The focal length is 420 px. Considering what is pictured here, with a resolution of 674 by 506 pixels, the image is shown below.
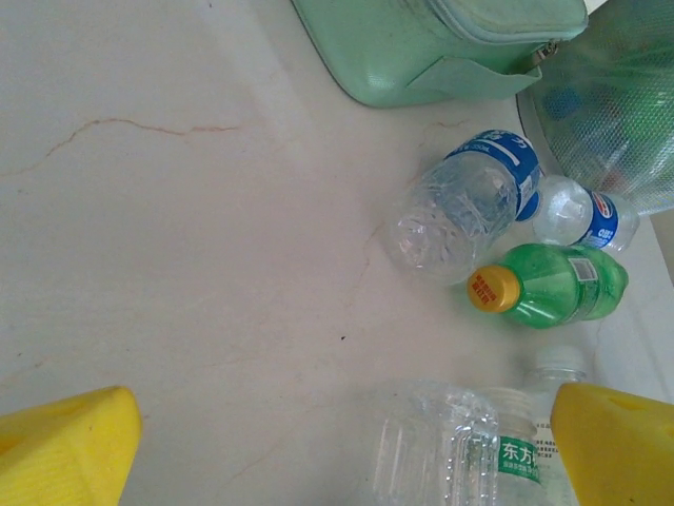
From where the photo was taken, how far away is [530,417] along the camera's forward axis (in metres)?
0.24

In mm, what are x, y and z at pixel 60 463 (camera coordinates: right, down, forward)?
(-47, 36, 70)

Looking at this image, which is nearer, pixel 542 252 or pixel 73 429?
pixel 73 429

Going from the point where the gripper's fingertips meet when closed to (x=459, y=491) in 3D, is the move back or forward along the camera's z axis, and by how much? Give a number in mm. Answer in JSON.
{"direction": "forward", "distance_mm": 73}

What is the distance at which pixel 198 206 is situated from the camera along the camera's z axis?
0.20 m

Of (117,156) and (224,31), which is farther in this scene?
(224,31)

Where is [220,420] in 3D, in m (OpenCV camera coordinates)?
(-0.050, 0.072, 0.177)

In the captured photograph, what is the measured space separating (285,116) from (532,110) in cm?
30.2

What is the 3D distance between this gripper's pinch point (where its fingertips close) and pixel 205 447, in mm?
106

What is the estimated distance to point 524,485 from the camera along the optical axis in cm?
21.2

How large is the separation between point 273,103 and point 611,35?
1.124 ft

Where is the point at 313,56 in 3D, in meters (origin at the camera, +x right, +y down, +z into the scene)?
(-0.016, -0.131, 0.276)

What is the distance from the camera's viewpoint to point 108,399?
0.276ft

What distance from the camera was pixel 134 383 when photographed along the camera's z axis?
0.16m

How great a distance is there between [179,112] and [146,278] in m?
0.09

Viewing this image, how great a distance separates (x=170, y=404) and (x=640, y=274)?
0.56m

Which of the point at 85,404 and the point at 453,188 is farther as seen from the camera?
the point at 453,188

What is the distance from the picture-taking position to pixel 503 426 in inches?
9.19

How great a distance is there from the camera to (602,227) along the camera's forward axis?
0.35m

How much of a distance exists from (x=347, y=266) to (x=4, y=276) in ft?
0.52

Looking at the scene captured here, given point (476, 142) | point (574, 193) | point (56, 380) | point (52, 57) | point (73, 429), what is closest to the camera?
point (73, 429)

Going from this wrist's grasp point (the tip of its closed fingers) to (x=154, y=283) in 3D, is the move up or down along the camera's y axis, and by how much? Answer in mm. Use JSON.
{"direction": "up", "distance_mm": 22}

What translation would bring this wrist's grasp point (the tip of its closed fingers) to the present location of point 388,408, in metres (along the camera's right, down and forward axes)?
(0.022, 0.037, 0.098)

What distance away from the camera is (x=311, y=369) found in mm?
209

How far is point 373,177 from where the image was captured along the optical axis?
0.28m

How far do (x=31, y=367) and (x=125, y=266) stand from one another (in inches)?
1.92

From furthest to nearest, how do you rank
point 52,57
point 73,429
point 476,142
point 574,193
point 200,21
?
point 574,193 → point 476,142 → point 200,21 → point 52,57 → point 73,429
